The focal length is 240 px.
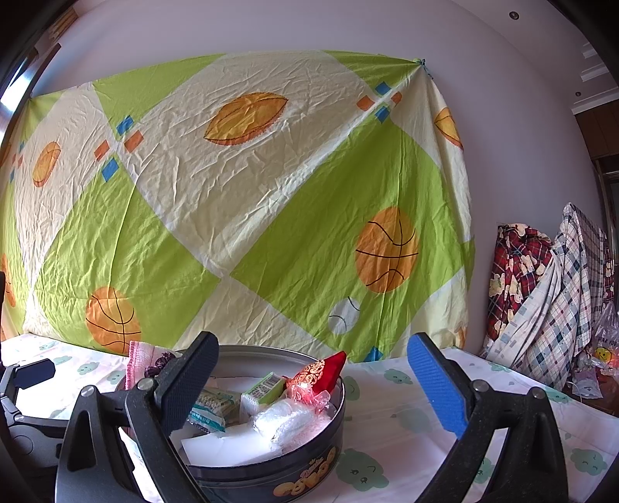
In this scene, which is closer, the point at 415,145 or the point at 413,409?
the point at 413,409

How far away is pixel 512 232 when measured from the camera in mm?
488

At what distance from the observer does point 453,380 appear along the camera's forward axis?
6.8 centimetres

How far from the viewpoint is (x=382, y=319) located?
443mm

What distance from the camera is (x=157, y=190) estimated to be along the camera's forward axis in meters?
0.335

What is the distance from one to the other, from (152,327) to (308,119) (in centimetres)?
49.0

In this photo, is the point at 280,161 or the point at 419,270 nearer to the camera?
the point at 280,161

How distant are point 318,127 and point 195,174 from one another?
0.240m

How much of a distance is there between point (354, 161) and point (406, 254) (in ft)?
0.680

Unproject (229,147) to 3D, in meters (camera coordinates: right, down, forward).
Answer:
(-0.145, -0.207, 0.359)

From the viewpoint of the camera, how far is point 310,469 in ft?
0.464

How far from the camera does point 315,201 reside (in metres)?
0.404

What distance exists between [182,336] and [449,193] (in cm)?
61.8

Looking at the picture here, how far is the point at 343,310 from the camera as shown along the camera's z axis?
43.1 centimetres

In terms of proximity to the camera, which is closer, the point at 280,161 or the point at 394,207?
the point at 280,161

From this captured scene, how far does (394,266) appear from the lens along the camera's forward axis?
0.440m

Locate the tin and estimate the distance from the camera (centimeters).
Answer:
(294, 464), 13.1 centimeters

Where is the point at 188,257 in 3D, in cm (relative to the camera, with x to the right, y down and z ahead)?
(-20.6, -1.5, 35.9)

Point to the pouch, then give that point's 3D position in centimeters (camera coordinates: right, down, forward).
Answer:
(321, 373), at (1.1, 11.9, 24.6)
